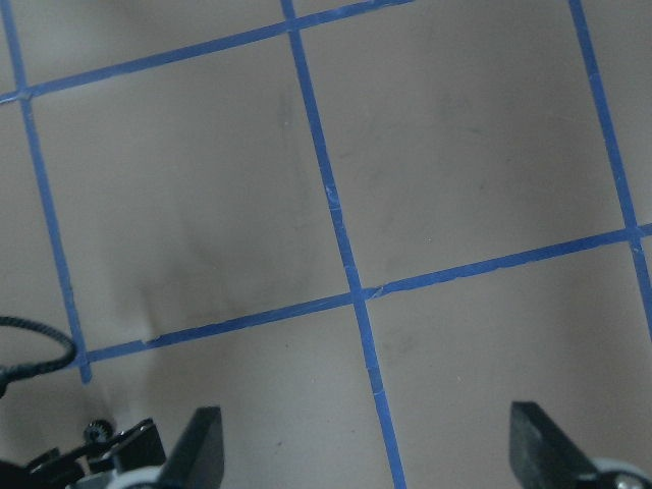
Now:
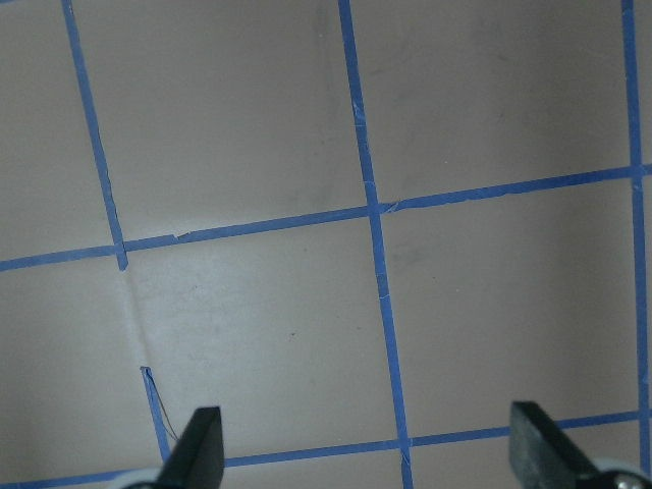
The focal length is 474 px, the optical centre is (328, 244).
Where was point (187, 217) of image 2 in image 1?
[156, 320]
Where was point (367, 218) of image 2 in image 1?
[351, 306]
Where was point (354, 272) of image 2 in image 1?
[342, 367]
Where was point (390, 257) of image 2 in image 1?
[380, 347]
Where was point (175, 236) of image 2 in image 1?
[143, 342]
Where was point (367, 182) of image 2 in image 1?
[347, 267]
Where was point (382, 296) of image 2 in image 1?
[376, 393]
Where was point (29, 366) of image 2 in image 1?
out of view
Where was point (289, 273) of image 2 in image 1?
[271, 374]
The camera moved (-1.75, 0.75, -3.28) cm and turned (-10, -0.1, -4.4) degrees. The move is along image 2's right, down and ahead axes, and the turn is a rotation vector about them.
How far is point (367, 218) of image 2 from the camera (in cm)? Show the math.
In image 1: (351, 306)
Lens distortion: small
With the camera's turn undone = (351, 306) rotated by (10, 0.1, 4.4) degrees = (350, 225)
Shift in x = 350 - 367 = -17 px
Pixels from centre = 350 - 328 = 22 px
Depth = (focal length * move right - pixels from centre * move ahead) / shift = (474 * (-1.75) - 22 * (-3.28)) / (-17) = (-829.5 - (-72.16)) / (-17) = -757.34 / (-17) = 44.5 cm
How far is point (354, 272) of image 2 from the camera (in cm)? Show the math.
In image 1: (342, 367)
Lens distortion: small
With the camera's turn undone = (342, 367) rotated by (10, 0.1, 4.4) degrees = (336, 282)
Shift in x = 336 - 354 = -18 px
Pixels from centre = 336 - 328 = 8 px
Depth = (focal length * move right - pixels from centre * move ahead) / shift = (474 * (-1.75) - 8 * (-3.28)) / (-18) = (-829.5 - (-26.24)) / (-18) = -803.26 / (-18) = 44.6 cm
